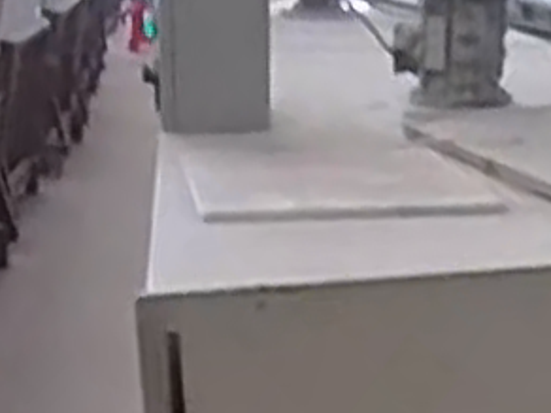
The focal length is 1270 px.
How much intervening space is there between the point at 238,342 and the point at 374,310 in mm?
104

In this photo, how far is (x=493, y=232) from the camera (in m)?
1.227

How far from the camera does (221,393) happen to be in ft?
2.975

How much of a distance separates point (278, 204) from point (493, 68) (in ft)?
1.940

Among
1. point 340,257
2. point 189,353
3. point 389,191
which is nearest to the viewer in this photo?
point 189,353

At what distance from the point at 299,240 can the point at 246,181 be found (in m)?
0.146

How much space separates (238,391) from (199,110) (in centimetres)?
82.4

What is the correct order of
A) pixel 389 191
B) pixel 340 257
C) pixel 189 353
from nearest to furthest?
pixel 189 353, pixel 340 257, pixel 389 191

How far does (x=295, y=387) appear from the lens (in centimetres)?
92.6

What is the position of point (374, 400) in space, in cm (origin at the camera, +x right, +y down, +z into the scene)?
(7.4, 14.5, 94.3)

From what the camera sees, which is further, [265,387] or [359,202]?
[359,202]

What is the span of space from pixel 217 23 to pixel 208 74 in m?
0.069

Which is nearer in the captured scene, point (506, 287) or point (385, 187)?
point (506, 287)

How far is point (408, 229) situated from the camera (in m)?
1.218

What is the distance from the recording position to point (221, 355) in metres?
0.899

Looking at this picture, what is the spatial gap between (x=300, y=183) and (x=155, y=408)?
1.628ft

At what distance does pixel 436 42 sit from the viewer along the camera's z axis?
177.8 centimetres

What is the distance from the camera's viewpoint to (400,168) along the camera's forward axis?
140.1cm

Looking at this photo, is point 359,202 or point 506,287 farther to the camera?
point 359,202

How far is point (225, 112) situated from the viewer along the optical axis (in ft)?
5.540

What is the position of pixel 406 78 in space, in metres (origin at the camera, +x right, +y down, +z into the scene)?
(0.192, -0.188, 1.850)

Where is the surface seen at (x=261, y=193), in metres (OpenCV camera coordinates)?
(-0.014, -0.014, 1.297)

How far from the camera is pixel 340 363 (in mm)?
930
